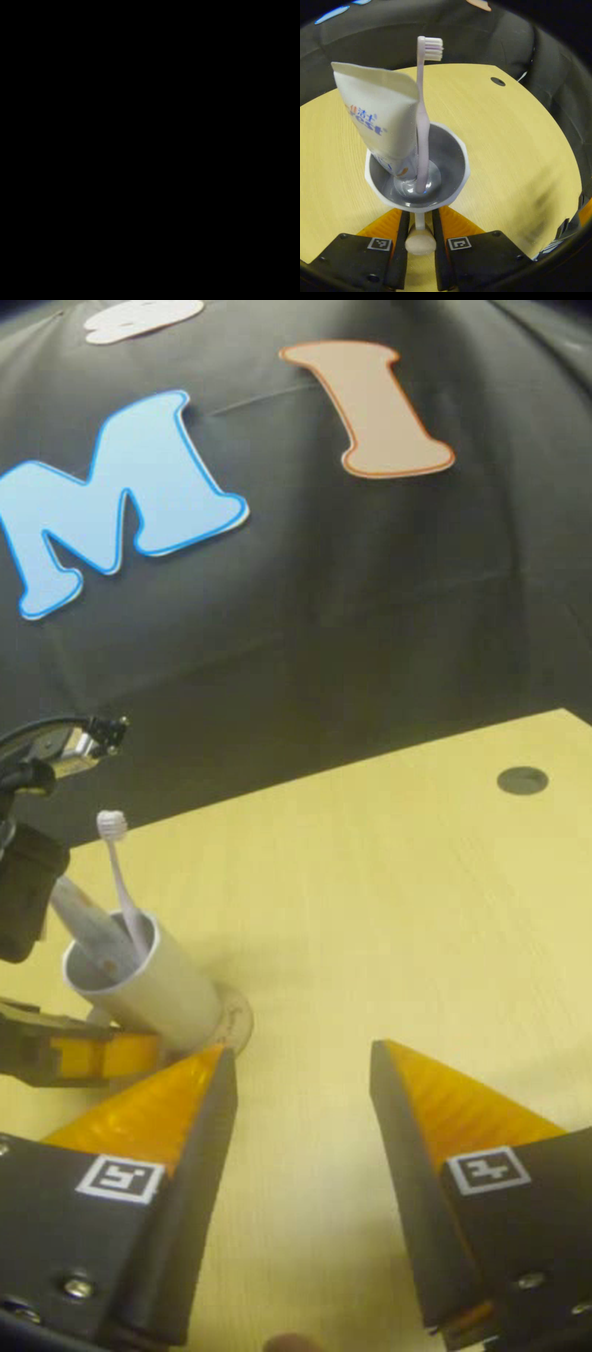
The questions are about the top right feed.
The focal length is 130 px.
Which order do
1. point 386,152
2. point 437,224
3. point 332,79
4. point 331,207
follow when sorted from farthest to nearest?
point 332,79, point 331,207, point 437,224, point 386,152

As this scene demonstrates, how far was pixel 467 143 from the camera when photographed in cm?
22.1

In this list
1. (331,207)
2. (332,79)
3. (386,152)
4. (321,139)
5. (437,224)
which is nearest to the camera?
(386,152)

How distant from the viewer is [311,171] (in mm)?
140

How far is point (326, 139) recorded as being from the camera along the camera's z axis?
172mm

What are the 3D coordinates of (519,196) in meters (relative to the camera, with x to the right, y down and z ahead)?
(0.146, 0.103, 0.199)

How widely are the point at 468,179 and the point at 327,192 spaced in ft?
0.791

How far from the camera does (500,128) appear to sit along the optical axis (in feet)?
0.821

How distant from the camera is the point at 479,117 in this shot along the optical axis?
0.252 meters

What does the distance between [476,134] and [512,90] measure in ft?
0.809

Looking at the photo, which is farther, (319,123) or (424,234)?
(319,123)

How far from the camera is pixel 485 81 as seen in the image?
0.319 metres

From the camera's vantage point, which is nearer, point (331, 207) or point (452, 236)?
point (452, 236)

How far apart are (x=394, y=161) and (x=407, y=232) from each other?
0.071m

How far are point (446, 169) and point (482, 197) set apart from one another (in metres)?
0.096

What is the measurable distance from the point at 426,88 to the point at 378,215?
294 mm

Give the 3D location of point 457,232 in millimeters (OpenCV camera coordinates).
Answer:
(14, 76, 81)

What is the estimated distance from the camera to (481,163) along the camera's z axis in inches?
8.28

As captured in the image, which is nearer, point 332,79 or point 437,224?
point 437,224

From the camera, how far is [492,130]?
9.63 inches

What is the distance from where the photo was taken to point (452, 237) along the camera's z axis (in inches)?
2.90

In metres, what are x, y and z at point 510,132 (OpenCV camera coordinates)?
(0.139, -0.032, 0.252)

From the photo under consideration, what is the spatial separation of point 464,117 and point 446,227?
0.208 meters
